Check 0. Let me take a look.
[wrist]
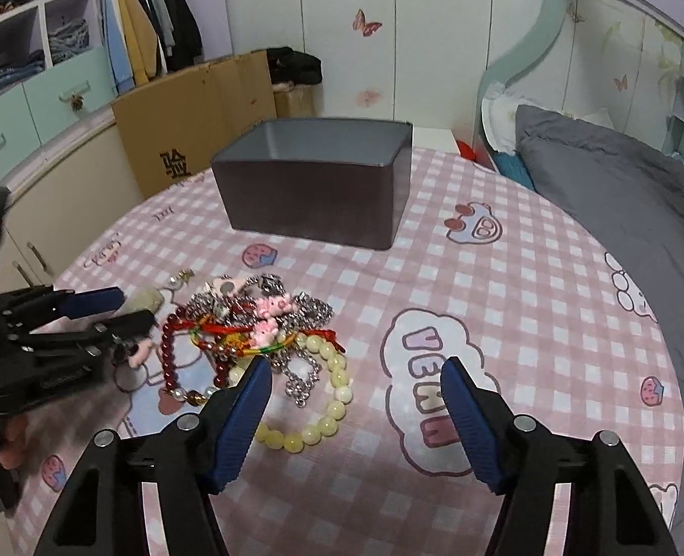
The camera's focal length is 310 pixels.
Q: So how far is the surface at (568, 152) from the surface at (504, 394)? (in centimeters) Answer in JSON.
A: {"value_cm": 103.8}
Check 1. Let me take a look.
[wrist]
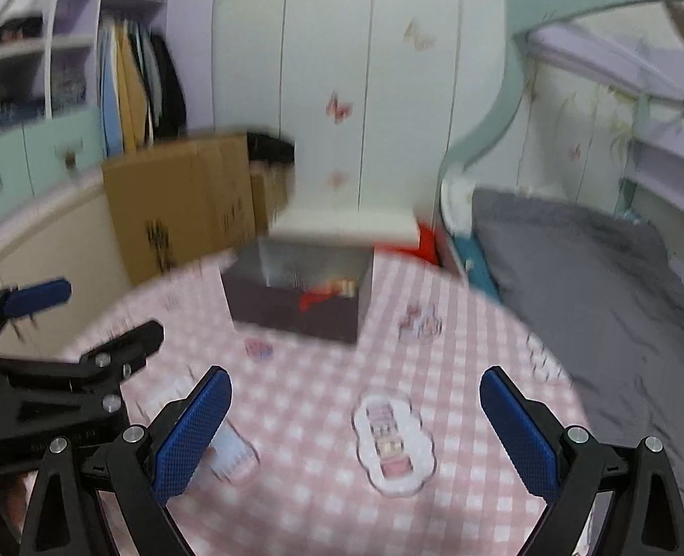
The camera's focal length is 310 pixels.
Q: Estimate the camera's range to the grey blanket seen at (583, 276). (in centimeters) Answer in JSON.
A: {"value_cm": 76.8}
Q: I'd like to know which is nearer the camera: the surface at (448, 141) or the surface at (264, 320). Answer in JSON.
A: {"value": "surface at (264, 320)"}
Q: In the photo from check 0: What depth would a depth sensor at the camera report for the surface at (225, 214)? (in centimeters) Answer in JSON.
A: {"value_cm": 27.7}
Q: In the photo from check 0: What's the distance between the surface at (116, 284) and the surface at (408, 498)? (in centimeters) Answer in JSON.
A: {"value_cm": 27.0}
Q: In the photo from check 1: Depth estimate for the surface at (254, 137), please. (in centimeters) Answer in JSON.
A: {"value_cm": 109.8}
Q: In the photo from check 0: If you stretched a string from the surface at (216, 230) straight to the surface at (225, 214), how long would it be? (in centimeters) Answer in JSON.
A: {"value_cm": 2.5}
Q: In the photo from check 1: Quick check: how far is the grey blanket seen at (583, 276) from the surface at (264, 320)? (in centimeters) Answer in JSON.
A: {"value_cm": 95.0}
